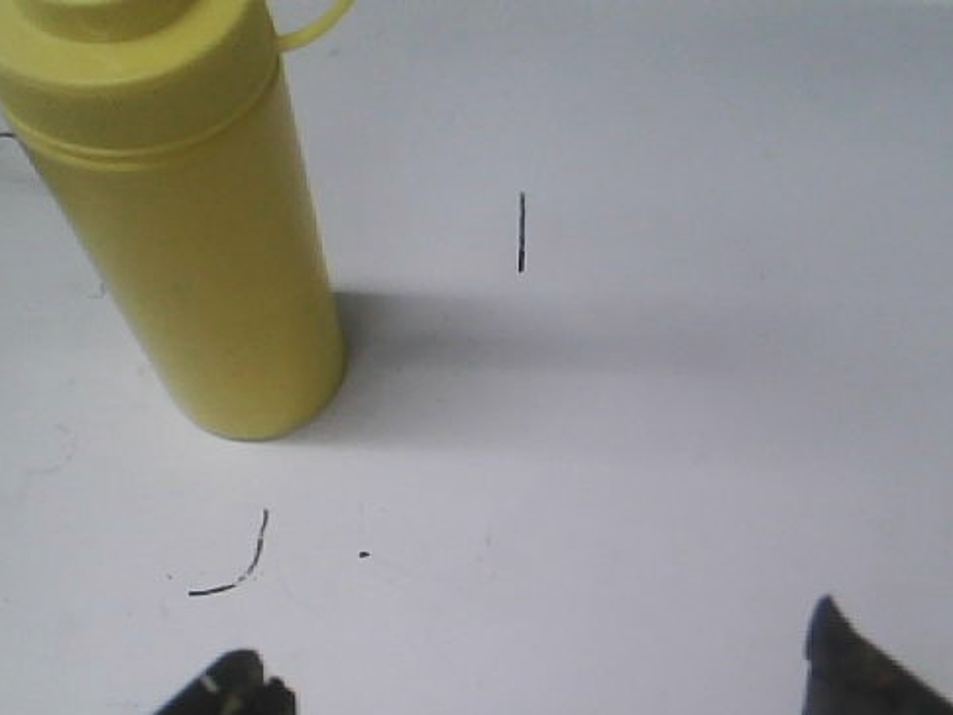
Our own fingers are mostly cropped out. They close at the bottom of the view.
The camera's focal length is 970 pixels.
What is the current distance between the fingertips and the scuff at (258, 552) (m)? roughly 0.234m
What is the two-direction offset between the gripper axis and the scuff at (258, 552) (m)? 0.095m to the left, then 0.078m down
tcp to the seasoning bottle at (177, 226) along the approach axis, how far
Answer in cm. roughly 13.7cm
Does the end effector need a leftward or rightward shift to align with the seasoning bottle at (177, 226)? left
